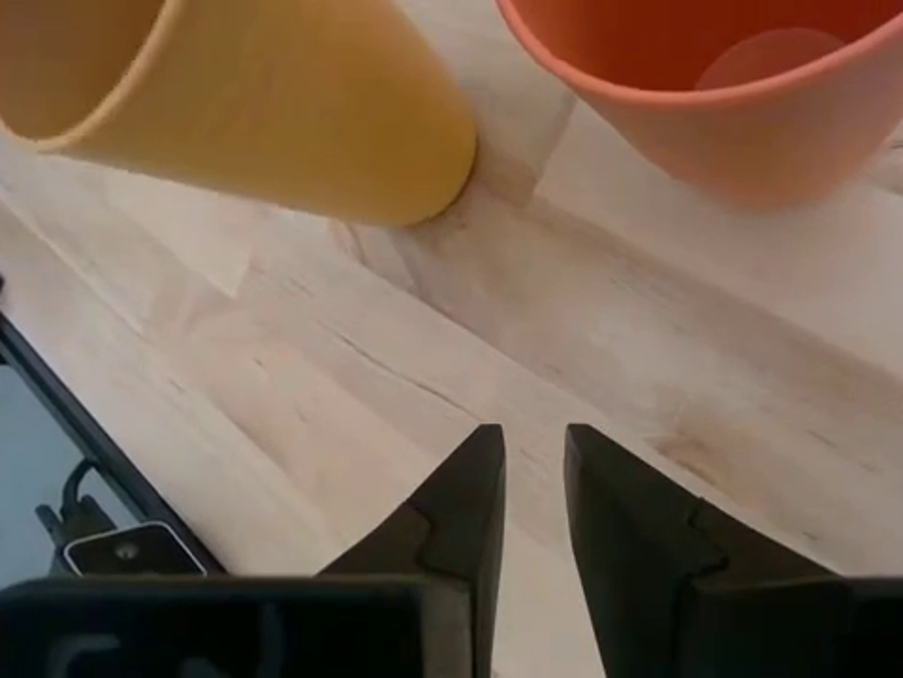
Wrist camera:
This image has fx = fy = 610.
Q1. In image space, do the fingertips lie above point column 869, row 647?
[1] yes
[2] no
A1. [1]

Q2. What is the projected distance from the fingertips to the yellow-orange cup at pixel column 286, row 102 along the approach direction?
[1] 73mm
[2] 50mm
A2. [2]

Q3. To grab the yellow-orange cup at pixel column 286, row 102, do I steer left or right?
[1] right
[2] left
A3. [2]

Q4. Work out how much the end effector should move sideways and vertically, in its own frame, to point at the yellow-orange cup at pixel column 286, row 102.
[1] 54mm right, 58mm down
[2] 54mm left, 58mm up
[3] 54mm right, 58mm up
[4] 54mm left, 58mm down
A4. [2]

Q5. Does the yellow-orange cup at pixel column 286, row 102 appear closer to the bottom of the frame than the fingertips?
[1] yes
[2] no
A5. [2]

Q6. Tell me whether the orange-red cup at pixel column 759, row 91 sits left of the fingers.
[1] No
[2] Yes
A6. [1]

